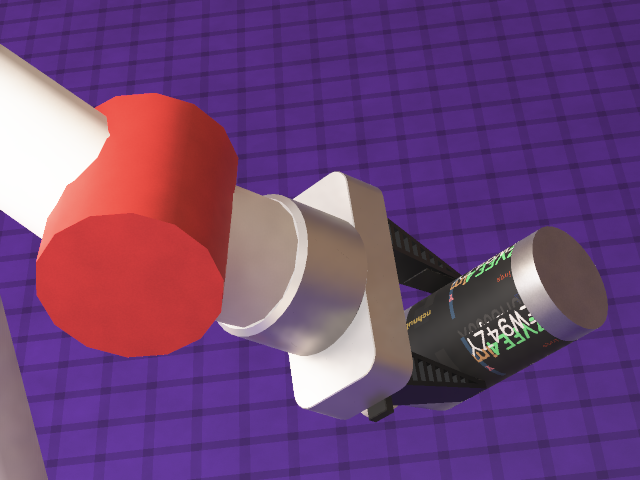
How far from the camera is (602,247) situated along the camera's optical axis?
1561mm

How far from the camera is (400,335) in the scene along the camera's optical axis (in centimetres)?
86.4

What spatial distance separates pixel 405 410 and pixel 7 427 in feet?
1.674

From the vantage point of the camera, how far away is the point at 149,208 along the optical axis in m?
0.754

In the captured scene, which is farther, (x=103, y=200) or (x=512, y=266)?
(x=512, y=266)

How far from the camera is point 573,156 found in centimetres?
167.1

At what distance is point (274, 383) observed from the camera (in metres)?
1.472

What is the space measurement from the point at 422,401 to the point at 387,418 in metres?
0.512

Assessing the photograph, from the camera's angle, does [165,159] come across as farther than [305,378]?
No

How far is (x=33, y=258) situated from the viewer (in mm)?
1646

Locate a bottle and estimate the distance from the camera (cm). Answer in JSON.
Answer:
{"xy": [510, 310], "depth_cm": 90.1}

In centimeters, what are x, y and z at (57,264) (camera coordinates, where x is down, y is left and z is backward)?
(1.1, 11.6, -76.8)

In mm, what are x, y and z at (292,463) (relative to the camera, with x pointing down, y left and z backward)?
(180, 22, -1396)

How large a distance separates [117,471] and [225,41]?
646 mm

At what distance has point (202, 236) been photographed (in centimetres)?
76.2

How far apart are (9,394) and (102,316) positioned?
8.36 inches

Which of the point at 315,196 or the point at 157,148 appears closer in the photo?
the point at 157,148

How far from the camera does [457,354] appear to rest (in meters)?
0.925
